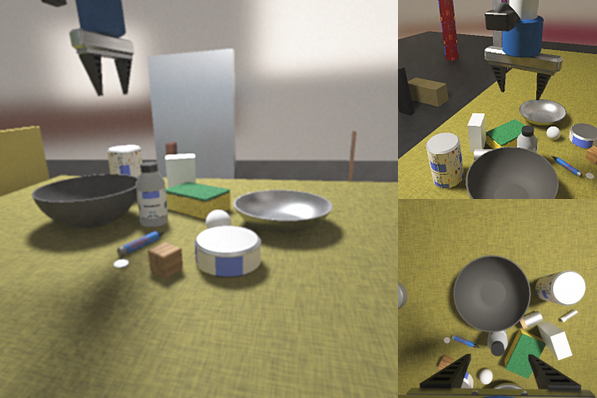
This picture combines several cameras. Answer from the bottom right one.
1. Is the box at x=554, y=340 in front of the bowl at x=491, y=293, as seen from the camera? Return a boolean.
True
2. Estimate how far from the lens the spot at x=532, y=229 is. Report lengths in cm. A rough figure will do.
34 cm
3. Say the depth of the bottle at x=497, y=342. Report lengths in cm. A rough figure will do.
27 cm
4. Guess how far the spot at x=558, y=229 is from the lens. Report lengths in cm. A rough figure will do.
34 cm
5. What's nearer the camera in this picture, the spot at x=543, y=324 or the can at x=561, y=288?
The can at x=561, y=288
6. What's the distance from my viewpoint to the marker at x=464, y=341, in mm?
360 mm
